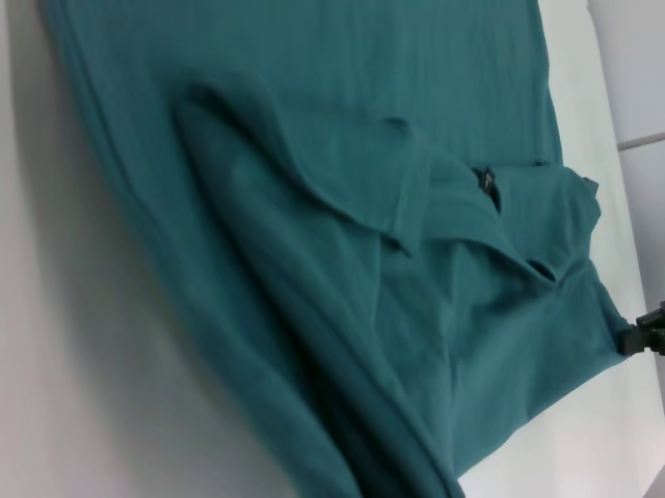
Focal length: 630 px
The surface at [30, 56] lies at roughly 179 mm from the camera.
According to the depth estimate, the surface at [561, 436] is 476 mm from the camera.
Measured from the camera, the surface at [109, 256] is 188 mm away.
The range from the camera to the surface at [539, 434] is 441 mm.
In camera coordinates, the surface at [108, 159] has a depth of 190 mm.
